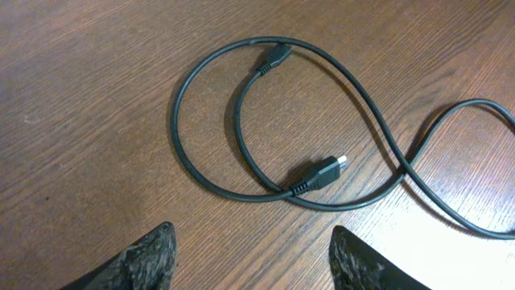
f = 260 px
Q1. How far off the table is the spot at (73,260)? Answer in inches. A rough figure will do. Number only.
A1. 0

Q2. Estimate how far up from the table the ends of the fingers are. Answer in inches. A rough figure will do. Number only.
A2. 4

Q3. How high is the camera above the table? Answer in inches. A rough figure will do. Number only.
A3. 8

